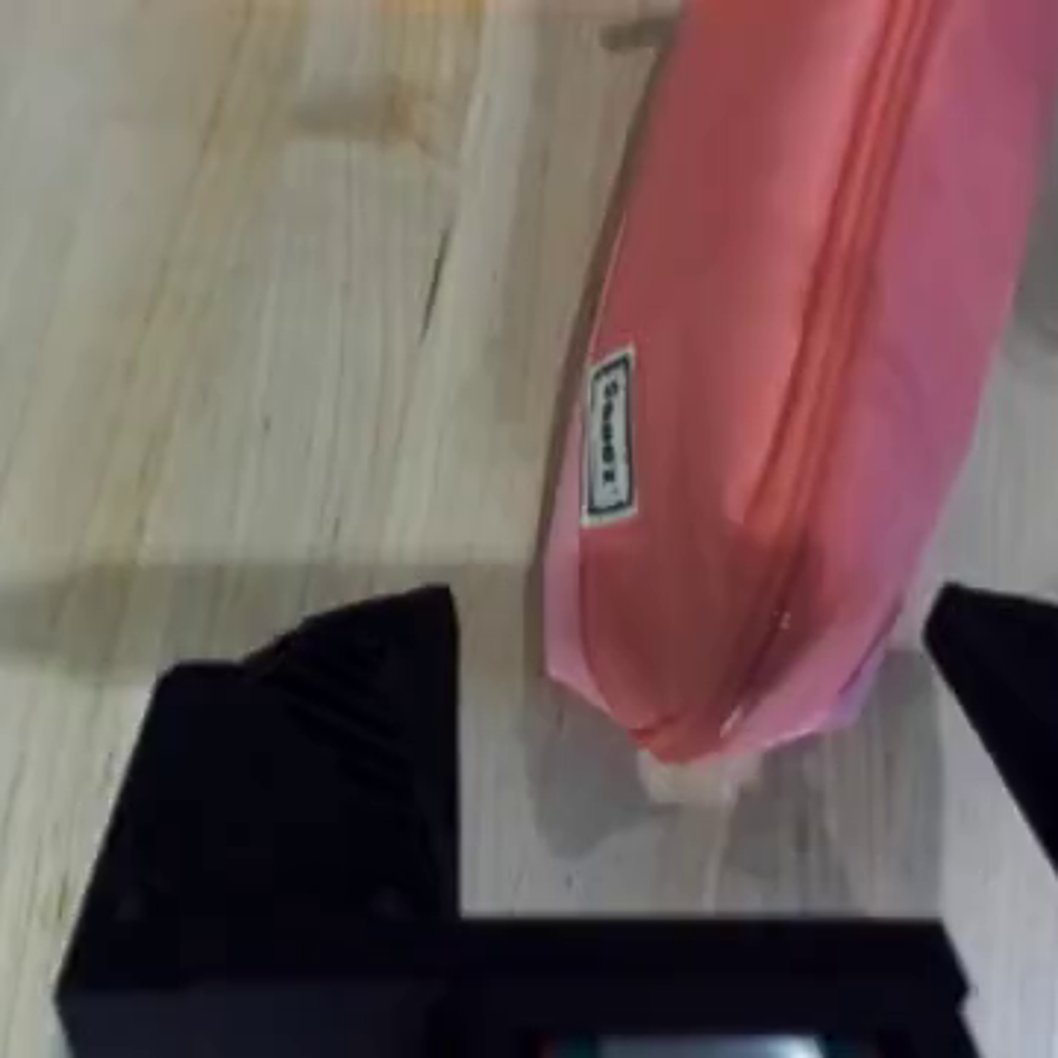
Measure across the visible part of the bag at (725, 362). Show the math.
Physical size ≈ 8.1 cm
Endpoints: (591, 329), (970, 425)
Apparent size = √((970 - 591)² + (425 - 329)²) = 391 px
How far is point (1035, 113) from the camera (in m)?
0.232
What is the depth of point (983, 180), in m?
0.217
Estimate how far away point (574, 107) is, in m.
0.289
